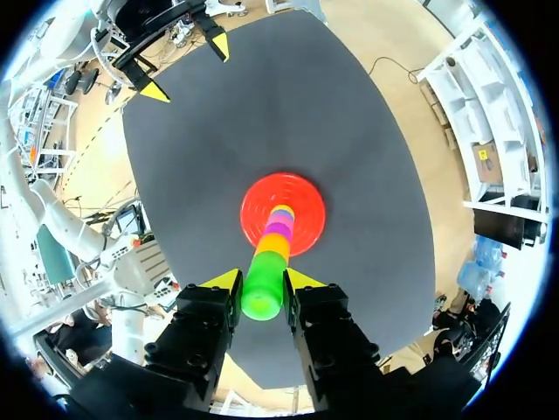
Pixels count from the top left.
Question: I want the one farther from the camera, the spot at column 276, row 344 or the spot at column 393, row 224.
Answer: The spot at column 276, row 344.

Question: How much farther from the viewer is the spot at column 223, row 204 than the spot at column 155, row 91?
Answer: It's 23.4 centimeters deeper.

Question: depth of the spot at column 421, row 163
Answer: The depth is 93.8 centimeters.

Question: Judging by depth only, is the spot at column 335, row 69 nearer to the viewer than the spot at column 344, row 326? Reply YES or NO.
Answer: NO

Question: What is the direct line distance between the spot at column 155, row 91 and the spot at column 223, row 204?
Answer: Roughly 27.1 centimeters in a straight line.

Question: How far apart are the spot at column 344, row 326 and the spot at column 276, row 344 in real space, point to point?
Answer: About 49.4 centimeters apart.

Question: Please determine how far apart the spot at column 335, row 69 and the spot at column 421, row 163 are.
Answer: approx 109.9 centimeters

